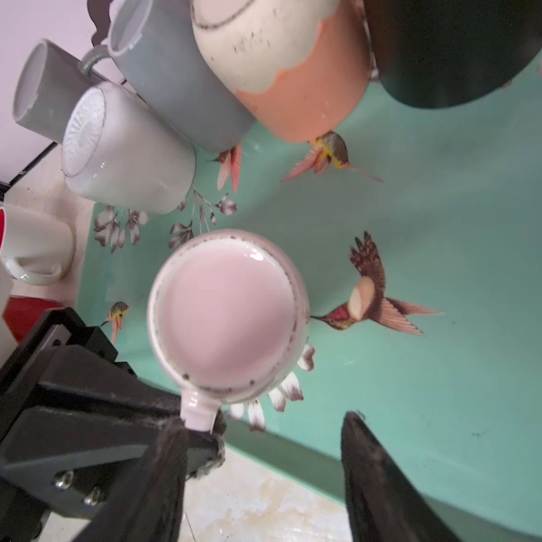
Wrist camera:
> What advance is still needed to bring the fingertips level with the grey mug near <53, 85>? Roughly is fine.
24cm
> distance from fingertips to the handle near <37, 279>? Roughly is fine.
41cm
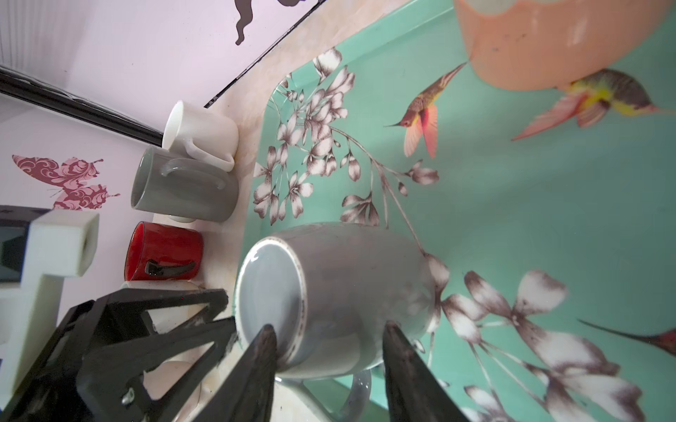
> What advance is still needed to bring the fingertips level with the gray mug near <181, 186>? Roughly is fine.
22cm
